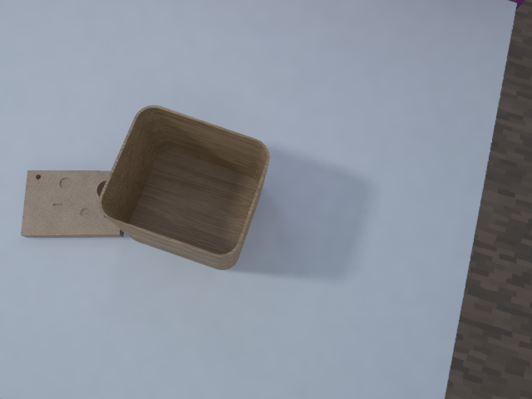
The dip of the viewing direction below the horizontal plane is 76°.
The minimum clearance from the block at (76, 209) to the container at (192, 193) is 6 millimeters.
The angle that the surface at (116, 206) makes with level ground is 90°.
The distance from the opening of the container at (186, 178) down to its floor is 210 millimeters.
